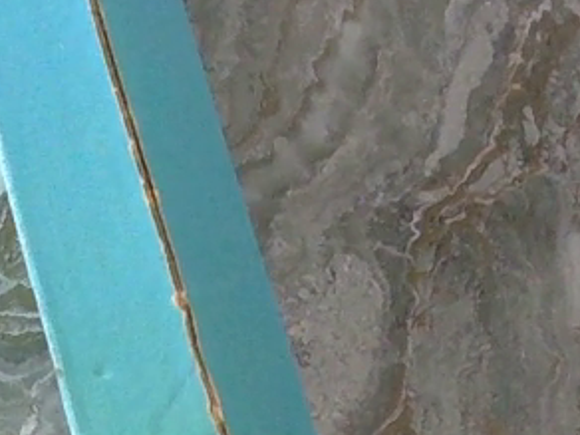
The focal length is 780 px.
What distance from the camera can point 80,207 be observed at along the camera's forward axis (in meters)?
0.10

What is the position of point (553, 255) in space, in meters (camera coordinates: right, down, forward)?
(0.104, 0.015, 0.310)

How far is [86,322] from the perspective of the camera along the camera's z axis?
0.319ft

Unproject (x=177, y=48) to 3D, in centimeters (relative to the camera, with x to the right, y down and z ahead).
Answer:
(-1.6, -2.4, 11.6)

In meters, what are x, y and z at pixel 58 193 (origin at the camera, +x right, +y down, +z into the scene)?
(-0.030, -0.003, 0.099)

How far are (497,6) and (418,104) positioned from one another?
64 mm

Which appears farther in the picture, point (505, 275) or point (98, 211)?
point (505, 275)

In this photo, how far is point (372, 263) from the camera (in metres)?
0.27

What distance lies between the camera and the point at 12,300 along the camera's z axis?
218mm

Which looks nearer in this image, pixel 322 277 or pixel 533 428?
pixel 322 277

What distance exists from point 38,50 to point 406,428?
0.20m

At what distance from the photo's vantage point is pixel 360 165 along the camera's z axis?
0.28 m

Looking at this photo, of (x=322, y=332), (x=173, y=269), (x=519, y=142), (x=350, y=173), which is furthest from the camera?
(x=519, y=142)

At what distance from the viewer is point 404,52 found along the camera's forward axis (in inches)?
11.89

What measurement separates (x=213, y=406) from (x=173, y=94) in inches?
1.76

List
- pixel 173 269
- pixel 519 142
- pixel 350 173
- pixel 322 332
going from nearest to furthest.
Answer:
1. pixel 173 269
2. pixel 322 332
3. pixel 350 173
4. pixel 519 142

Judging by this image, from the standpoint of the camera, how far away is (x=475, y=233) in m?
0.30

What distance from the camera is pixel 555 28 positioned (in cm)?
34.1

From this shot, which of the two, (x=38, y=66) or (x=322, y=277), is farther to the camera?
(x=322, y=277)

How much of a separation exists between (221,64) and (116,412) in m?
0.19

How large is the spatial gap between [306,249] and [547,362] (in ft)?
0.36

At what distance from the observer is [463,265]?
0.29 m

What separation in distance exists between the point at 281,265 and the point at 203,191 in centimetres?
15.1
